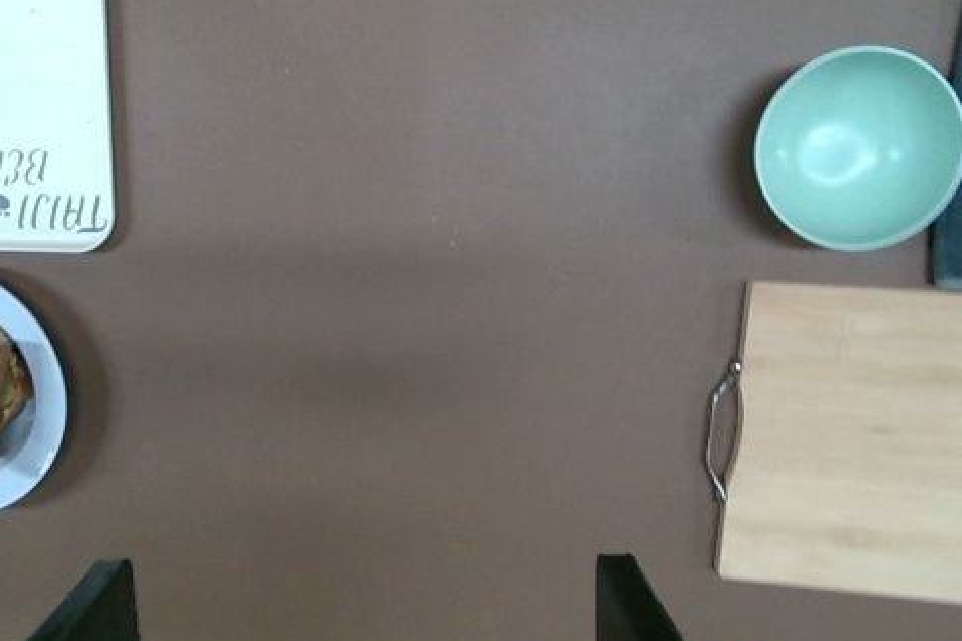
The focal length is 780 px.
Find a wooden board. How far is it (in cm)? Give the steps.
Pixel: (896, 458)
Endpoints: (882, 593), (916, 290)
Size in pixels = sqrt((916 - 882)^2 + (593 - 290)^2) = 305 px
True size ≈ 23.6 cm
Depth = focal length * true size / size in pixels = 780 * 23.6 / 305 = 60.4 cm
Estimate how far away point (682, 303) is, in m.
0.594
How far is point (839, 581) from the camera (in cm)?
60.0
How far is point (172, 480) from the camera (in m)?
0.676
